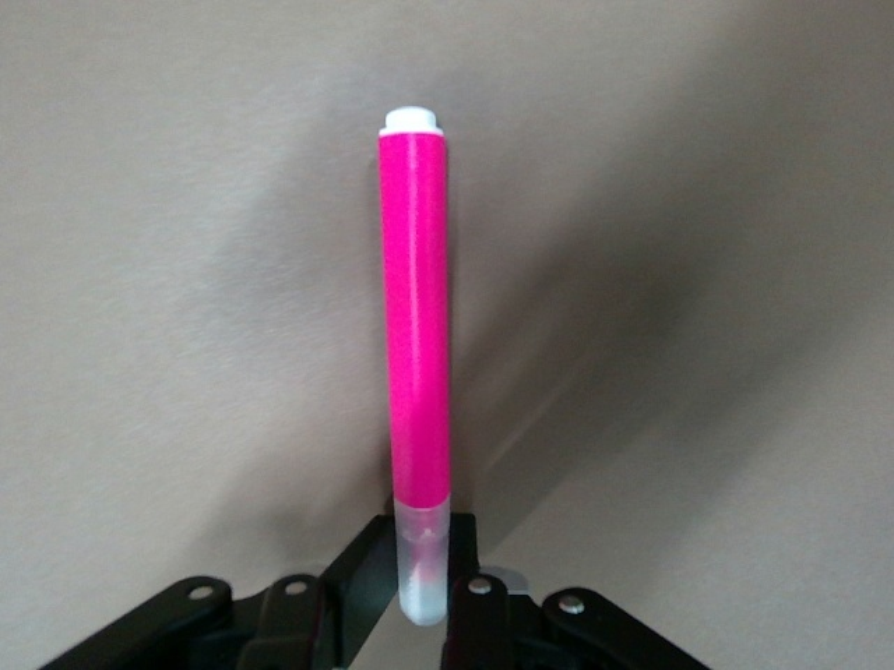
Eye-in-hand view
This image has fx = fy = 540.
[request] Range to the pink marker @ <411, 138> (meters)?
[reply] About 0.113 meters.
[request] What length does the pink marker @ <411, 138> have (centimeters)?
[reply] About 13.2 centimeters.
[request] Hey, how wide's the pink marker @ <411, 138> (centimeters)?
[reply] About 1.4 centimeters.
